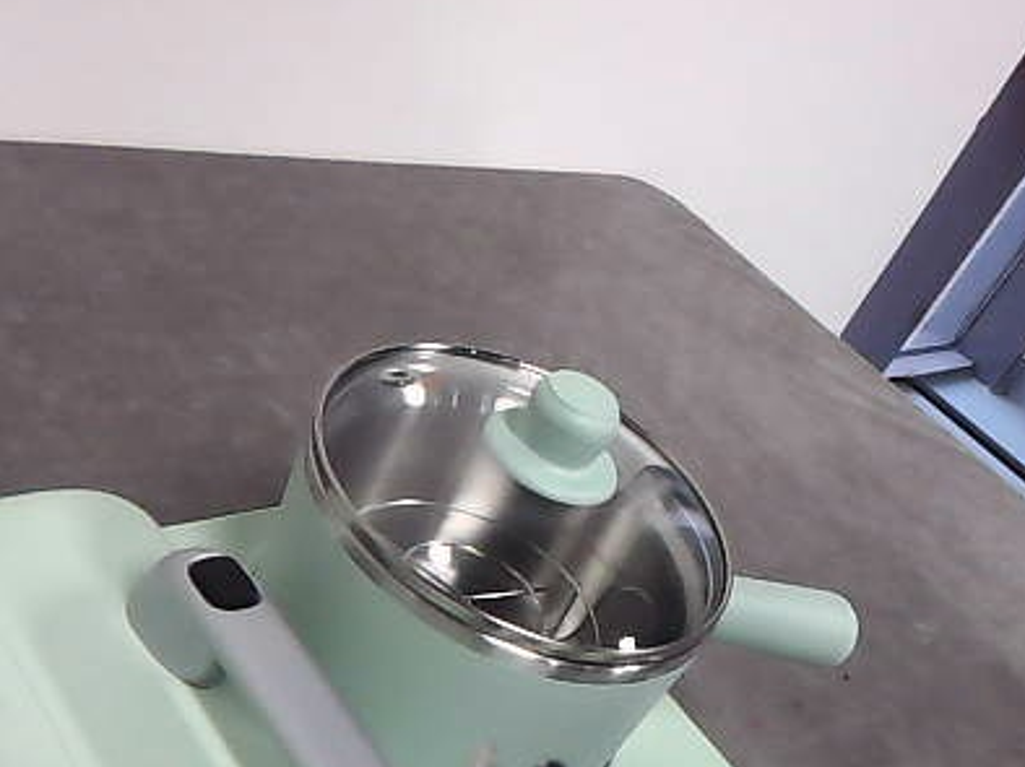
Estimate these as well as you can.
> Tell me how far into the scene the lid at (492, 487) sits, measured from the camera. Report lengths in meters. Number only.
0.398
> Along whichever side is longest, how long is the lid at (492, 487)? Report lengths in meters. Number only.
0.151
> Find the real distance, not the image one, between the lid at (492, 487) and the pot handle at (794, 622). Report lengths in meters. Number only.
0.149
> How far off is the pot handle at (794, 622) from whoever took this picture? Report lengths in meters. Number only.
0.471
